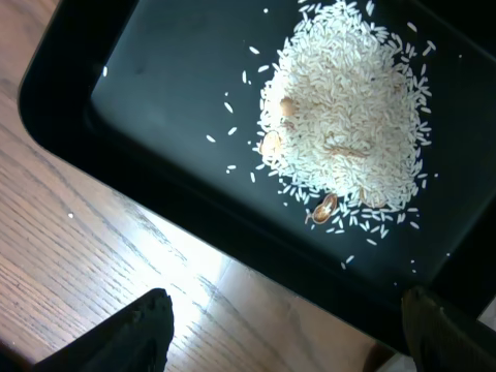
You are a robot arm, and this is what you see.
Input: Where is the black tray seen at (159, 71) left-right relative to the gripper fingers, and how far? Measure in centimeters.
Output: left 7.4 centimetres
Input: gripper to the rice: go left or go right?
Output: right
Input: Advance the TCP 5 centimetres along its approach direction: would it remain short of the rice? Reply YES or NO.
Output: YES
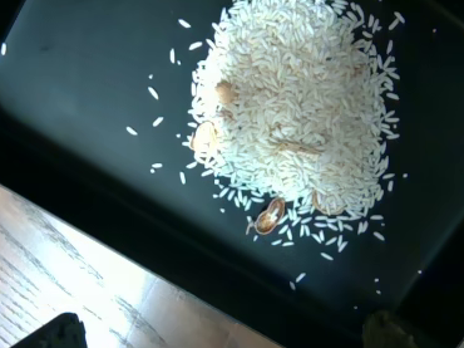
Input: Where is the black tray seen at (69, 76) left-right relative to the gripper fingers, and how far? Measure in centimeters.
Output: left 7.5 centimetres
Input: Advance the TCP 20 centimetres along its approach direction: would it remain short of the black tray? Reply YES or NO.
Output: NO
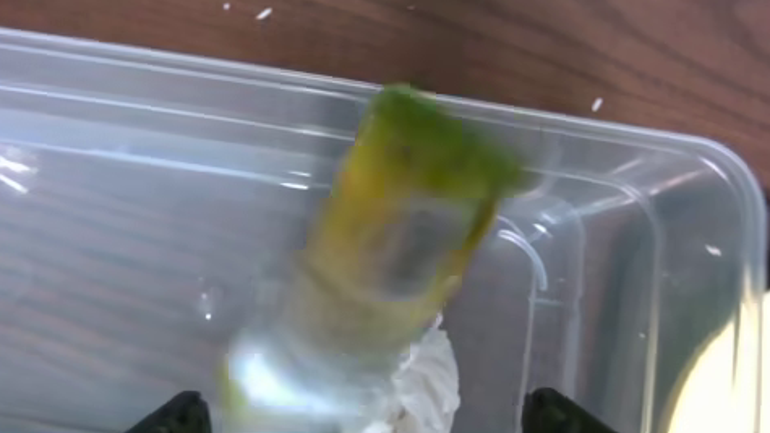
Input: Where is the white crumpled scrap left-right relative to the gripper fingers, and how far? Measure in centimeters.
Output: right 1.5 centimetres
Input: Advance the TCP 4 centimetres along its approach direction: would it remain short of the white crumpled scrap? Reply YES or NO.
Output: YES
